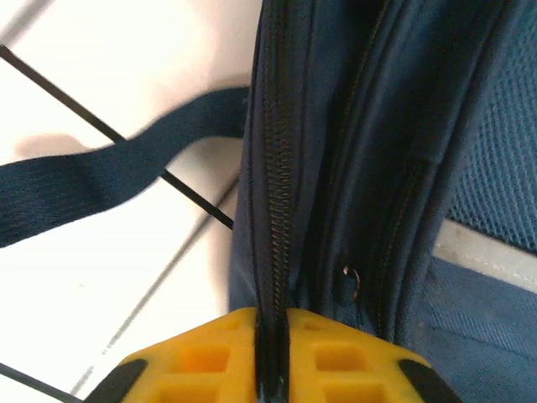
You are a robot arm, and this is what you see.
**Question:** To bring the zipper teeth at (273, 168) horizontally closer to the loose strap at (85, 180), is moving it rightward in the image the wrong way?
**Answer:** yes

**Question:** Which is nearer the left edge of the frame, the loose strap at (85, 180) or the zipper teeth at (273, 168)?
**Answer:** the loose strap

